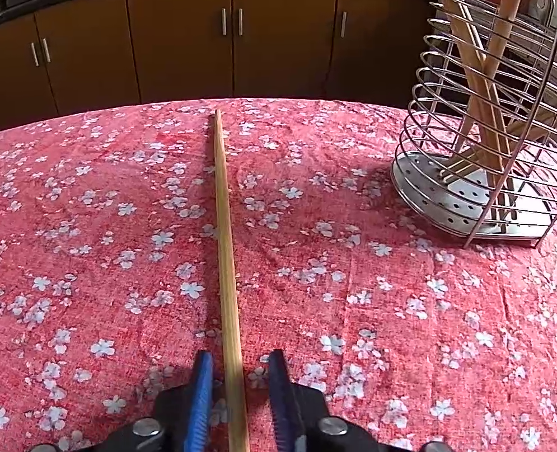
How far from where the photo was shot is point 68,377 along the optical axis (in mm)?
107

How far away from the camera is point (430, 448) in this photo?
0.202 feet

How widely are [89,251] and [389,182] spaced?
0.18m

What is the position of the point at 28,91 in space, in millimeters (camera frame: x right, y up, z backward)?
(-992, 605, -1075)

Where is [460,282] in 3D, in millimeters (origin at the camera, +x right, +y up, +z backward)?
(95, -26, -161)

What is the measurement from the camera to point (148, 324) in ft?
0.42

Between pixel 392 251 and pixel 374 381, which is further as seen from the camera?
pixel 392 251

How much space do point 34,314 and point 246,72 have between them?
1270 mm

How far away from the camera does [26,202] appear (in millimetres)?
182

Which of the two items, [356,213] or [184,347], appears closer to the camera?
[184,347]

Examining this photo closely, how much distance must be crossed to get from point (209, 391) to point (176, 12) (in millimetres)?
1273

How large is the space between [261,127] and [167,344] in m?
0.18

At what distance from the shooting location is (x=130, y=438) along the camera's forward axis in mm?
60

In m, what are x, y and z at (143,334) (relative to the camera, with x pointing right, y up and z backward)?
(-0.054, -0.043, -0.126)

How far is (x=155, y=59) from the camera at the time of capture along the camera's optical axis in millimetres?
1131

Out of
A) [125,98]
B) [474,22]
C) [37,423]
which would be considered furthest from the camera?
[125,98]

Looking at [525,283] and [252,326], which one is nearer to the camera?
[252,326]

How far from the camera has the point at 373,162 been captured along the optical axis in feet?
0.76

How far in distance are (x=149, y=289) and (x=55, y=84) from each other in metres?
1.40

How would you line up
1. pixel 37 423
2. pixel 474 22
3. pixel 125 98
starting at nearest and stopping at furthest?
1. pixel 37 423
2. pixel 474 22
3. pixel 125 98

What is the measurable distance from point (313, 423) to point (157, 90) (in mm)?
1372

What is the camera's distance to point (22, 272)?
5.59 inches

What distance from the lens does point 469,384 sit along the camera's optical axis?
120mm
